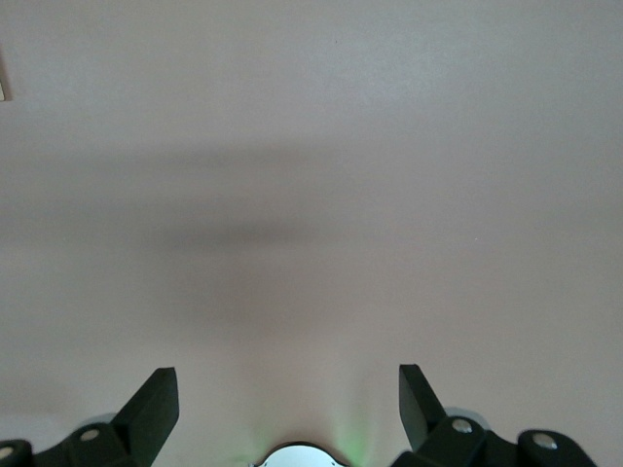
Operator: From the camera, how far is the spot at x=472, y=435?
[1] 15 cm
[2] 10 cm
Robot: 2
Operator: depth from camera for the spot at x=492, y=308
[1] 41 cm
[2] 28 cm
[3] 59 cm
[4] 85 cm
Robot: 3
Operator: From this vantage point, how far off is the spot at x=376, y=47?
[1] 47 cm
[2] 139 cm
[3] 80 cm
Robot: 1
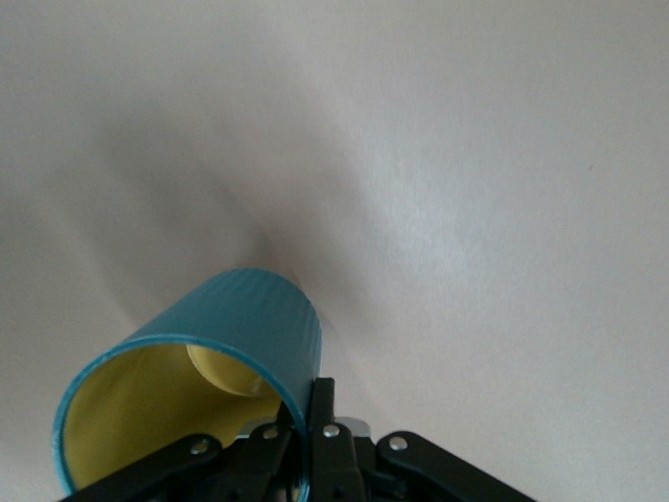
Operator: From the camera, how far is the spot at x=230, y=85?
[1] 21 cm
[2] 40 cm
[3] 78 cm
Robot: 1
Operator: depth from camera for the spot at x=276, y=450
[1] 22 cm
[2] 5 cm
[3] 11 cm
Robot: 3
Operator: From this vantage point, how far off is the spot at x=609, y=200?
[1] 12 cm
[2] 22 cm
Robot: 2
